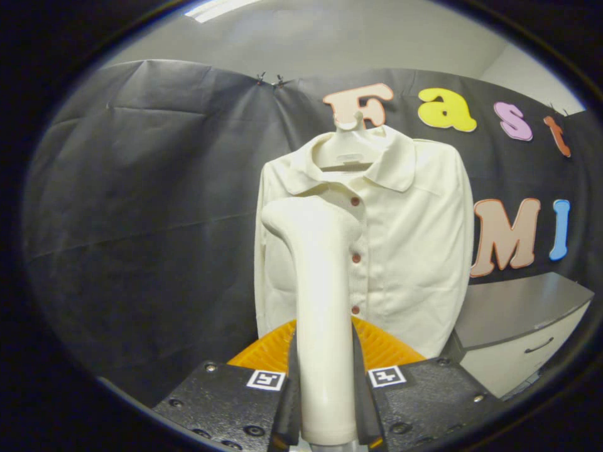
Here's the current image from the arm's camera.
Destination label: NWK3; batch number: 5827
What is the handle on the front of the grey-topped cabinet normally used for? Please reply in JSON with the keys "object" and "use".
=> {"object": "handle", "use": "pulling the cabinet's drawer or door open"}
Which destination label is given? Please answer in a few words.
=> NWK3
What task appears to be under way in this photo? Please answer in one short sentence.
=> A gripper holding a white, rod-like object appears to be handling a garment that is hung up.
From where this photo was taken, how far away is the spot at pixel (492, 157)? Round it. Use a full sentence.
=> The spot at pixel (492, 157) has a depth from the camera of 45 cm.
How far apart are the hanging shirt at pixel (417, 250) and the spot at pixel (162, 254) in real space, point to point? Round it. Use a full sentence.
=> The estimated distance from the spot at pixel (162, 254) to the hanging shirt at pixel (417, 250) is 54 cm.
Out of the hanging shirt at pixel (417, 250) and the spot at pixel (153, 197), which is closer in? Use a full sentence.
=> Comparing the hanging shirt at pixel (417, 250) and the spot at pixel (153, 197), the smaller distance from the camera belongs to the hanging shirt at pixel (417, 250).
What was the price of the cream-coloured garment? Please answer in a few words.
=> The photo cannot show that.
